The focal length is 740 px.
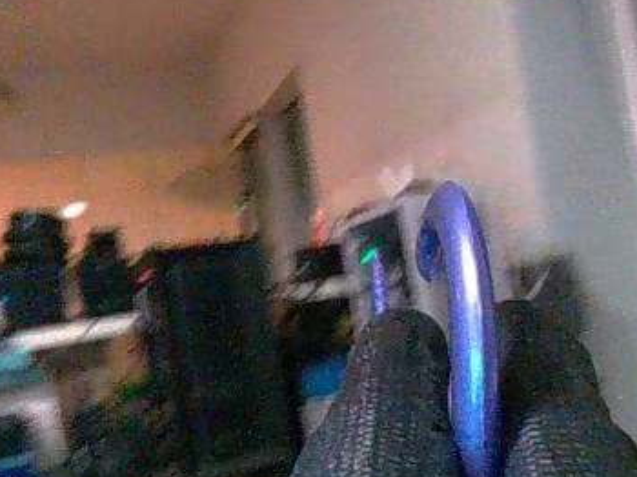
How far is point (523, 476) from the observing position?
61 millimetres

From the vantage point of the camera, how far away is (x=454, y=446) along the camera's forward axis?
6.6 cm

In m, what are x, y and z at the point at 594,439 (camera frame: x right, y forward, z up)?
(0.024, 0.062, -0.018)

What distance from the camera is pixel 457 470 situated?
0.064 m

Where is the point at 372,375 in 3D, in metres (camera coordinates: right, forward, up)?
(0.005, 0.071, -0.013)

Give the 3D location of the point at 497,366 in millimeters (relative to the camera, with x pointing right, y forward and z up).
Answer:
(18, 71, -13)

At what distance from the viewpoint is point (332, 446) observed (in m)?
0.065

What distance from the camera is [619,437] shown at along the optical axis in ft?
0.211

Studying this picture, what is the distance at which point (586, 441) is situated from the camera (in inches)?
2.44

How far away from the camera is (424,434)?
2.52 inches

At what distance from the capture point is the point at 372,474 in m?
0.060

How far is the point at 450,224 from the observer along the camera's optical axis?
78 millimetres
